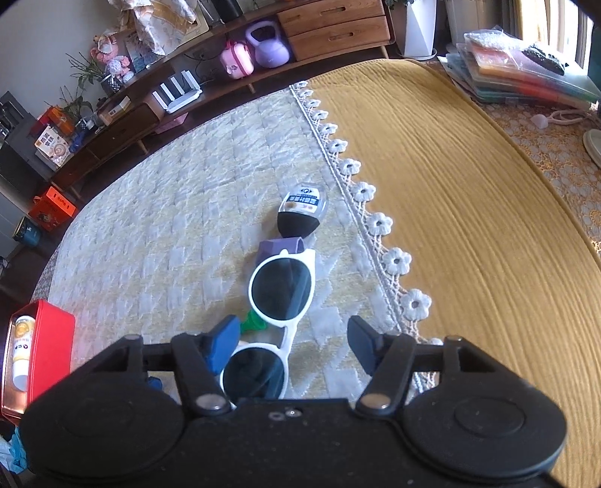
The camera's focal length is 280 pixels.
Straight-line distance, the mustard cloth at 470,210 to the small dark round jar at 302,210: 0.134 m.
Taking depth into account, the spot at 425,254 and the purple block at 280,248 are 0.106 m apart.
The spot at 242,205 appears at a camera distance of 0.268 m.
